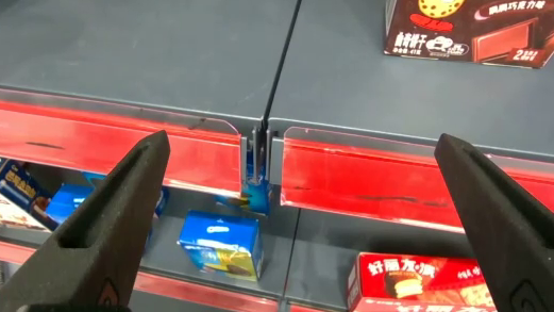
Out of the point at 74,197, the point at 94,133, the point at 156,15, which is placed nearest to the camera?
the point at 94,133

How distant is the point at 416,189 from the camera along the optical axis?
0.591 feet

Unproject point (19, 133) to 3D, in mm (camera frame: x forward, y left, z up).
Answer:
(216, 160, 14)

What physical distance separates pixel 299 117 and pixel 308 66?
4.1 centimetres

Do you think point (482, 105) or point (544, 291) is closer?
point (544, 291)

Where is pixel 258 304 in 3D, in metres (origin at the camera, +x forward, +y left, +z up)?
(0.539, 0.028, -0.228)

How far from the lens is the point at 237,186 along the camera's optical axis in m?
0.207

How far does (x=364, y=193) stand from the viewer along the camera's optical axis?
187 mm

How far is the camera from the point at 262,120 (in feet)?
0.625

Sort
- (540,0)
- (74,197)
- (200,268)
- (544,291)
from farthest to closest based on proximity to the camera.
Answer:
(200,268) → (74,197) → (540,0) → (544,291)

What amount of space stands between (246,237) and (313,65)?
299mm

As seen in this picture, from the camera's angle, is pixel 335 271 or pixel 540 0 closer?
pixel 540 0

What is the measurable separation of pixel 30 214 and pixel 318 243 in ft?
1.518

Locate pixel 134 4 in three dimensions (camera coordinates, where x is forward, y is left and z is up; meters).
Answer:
(0.256, 0.105, 0.111)

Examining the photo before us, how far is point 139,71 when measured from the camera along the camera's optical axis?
21.5cm

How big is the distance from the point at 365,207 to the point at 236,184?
0.075 metres

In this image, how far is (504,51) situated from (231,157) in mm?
165

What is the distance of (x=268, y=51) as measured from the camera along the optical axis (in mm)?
221

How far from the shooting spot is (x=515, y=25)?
7.06 inches

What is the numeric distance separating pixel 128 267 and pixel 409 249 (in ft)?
1.812

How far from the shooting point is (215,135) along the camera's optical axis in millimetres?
191

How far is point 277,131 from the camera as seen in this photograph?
190 millimetres
